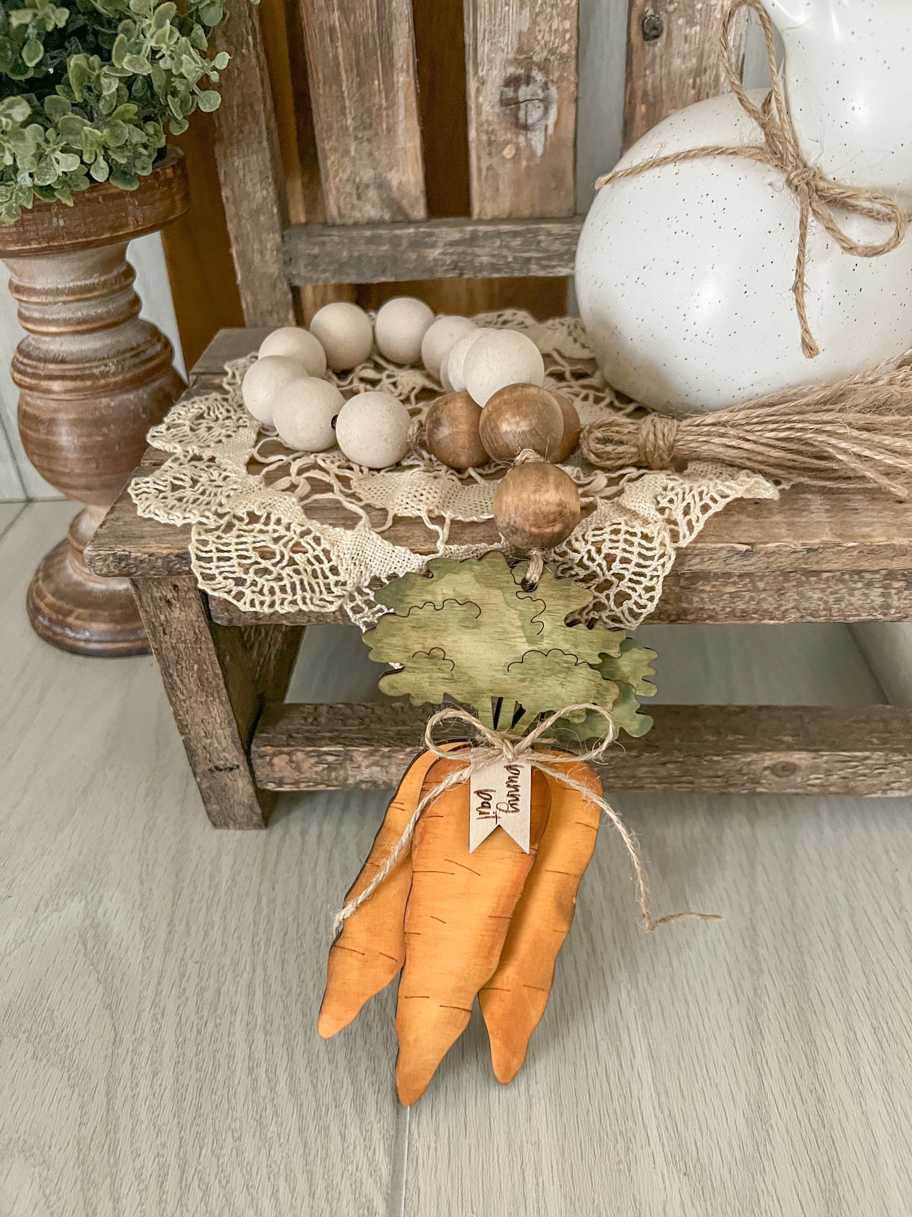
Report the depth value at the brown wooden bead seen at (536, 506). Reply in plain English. That's 40.1 cm.
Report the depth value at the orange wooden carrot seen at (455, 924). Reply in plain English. That's 41.9 cm.
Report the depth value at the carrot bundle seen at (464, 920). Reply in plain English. That's 41.9 cm.
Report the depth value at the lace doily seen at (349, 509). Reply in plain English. That's 45.2 cm.
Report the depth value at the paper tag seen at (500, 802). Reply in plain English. That's 41.7 cm.
